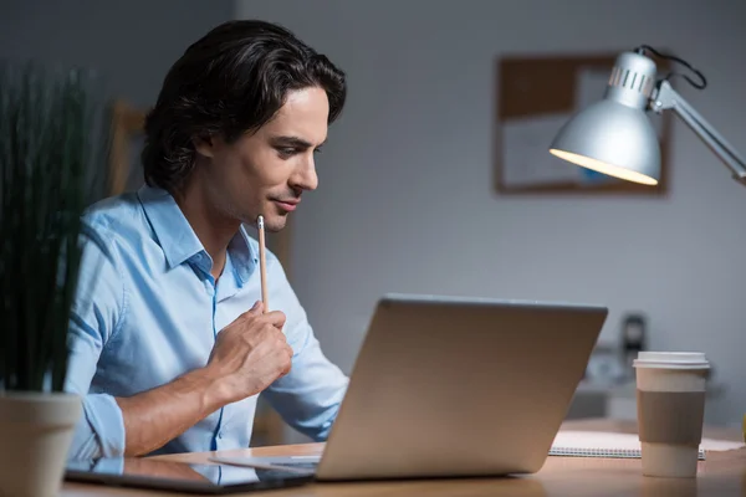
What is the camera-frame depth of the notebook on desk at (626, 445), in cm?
307.0
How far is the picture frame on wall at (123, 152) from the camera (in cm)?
766.5
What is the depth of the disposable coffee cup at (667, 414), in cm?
275.6
